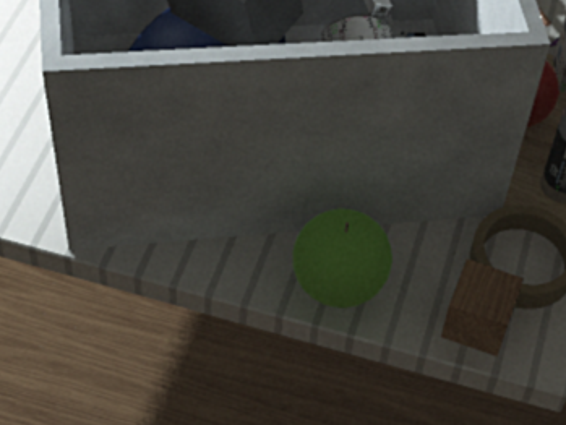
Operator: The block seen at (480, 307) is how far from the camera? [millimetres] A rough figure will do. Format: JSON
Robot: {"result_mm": 1060}
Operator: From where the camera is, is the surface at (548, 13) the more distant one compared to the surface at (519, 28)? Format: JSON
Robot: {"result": true}
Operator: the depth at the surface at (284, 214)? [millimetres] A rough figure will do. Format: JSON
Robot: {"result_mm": 1139}
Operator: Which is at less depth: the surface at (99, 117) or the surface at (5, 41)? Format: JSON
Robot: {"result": "surface at (99, 117)"}
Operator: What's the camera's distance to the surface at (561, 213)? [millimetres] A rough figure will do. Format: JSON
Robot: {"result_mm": 1184}
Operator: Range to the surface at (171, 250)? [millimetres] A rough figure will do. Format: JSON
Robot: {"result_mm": 1143}
